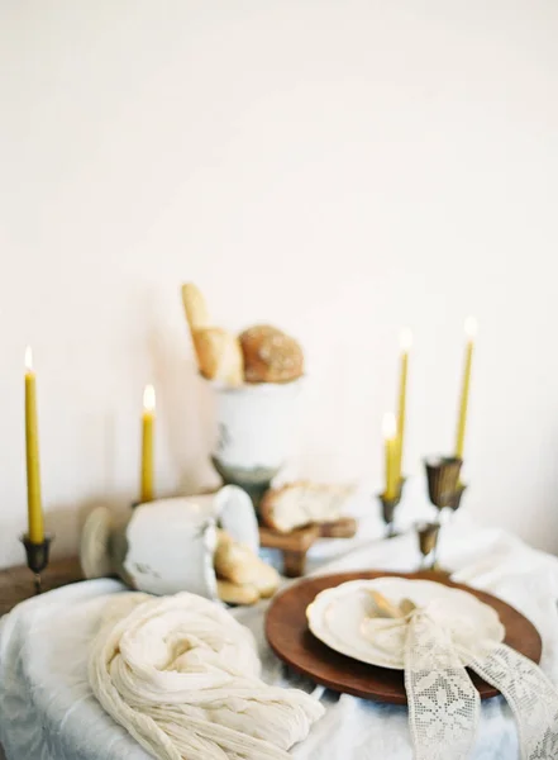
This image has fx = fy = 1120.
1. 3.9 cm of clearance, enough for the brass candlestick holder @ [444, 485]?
no
